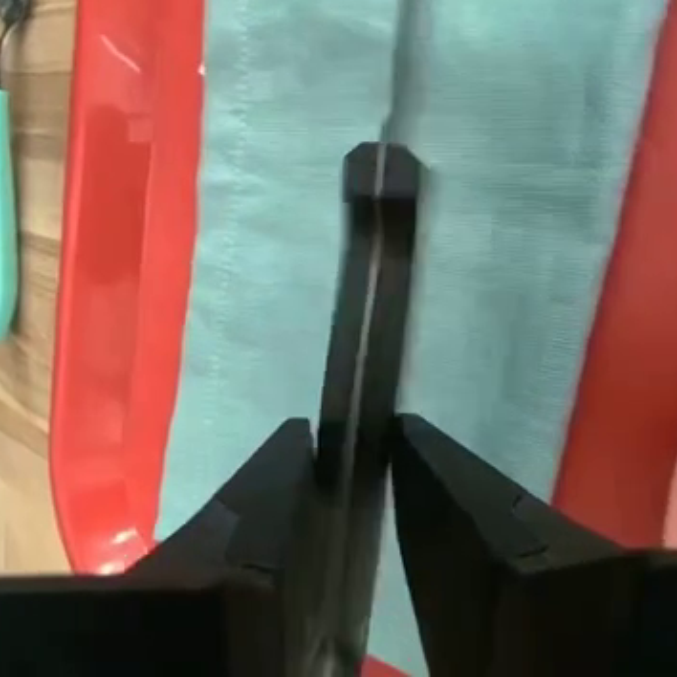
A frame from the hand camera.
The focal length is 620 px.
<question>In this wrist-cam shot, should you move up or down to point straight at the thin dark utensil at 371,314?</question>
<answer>up</answer>
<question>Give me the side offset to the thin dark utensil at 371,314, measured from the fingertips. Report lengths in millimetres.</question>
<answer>2 millimeters to the right</answer>
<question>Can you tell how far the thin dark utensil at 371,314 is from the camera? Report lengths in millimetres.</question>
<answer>95 millimeters</answer>
